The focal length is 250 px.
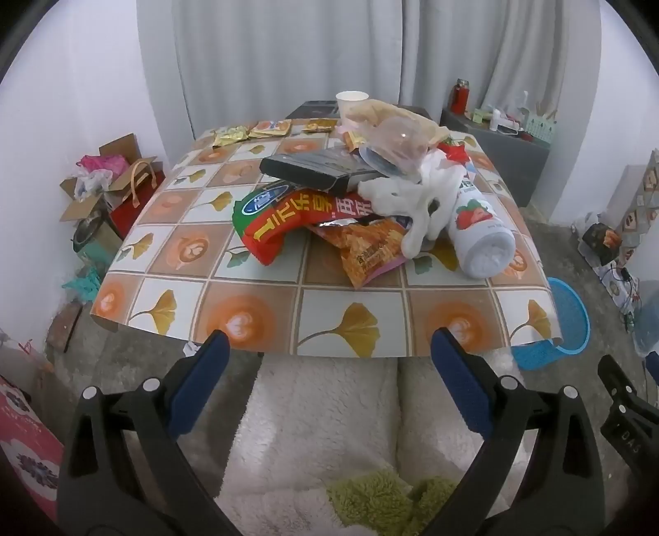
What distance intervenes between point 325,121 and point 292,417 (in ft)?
1.953

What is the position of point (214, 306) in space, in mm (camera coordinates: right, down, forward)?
(-116, 43, 228)

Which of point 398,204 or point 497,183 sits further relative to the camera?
point 497,183

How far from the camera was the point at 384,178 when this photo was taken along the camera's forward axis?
268 mm

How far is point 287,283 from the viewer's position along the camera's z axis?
9.73 inches

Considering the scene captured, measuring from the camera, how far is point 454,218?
23.6 centimetres

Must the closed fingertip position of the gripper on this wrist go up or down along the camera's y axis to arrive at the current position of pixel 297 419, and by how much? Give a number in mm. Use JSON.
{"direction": "down", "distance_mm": 95}

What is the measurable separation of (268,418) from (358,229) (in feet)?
0.627

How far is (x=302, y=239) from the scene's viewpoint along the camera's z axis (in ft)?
0.944

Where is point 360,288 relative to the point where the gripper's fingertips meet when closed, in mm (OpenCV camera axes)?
(27, -10, 109)

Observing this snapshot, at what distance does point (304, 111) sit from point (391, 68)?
46.0 centimetres

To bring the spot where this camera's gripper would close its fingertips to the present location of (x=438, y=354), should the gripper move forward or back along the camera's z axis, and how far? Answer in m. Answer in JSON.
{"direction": "back", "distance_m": 0.033}

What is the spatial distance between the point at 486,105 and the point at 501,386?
1.550 m

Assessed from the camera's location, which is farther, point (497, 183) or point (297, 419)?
point (497, 183)

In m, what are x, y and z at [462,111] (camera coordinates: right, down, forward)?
(0.666, -0.770, 0.991)

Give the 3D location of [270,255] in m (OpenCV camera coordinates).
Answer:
(-0.057, -0.007, 0.231)

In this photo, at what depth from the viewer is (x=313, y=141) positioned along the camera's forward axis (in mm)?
492

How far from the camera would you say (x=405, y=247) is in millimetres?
235

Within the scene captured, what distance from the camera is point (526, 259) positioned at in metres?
0.258

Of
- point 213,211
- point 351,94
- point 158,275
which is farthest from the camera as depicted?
point 351,94

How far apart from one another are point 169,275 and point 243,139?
41.0 cm

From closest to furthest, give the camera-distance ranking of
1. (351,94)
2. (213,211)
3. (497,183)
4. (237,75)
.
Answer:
1. (213,211)
2. (497,183)
3. (351,94)
4. (237,75)

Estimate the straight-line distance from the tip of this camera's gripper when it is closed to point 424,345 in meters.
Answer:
0.111

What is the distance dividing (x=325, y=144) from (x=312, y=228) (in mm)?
318

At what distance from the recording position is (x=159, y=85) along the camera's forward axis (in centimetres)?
75.1

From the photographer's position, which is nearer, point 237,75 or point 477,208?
point 477,208

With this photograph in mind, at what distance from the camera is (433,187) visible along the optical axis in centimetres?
26.5
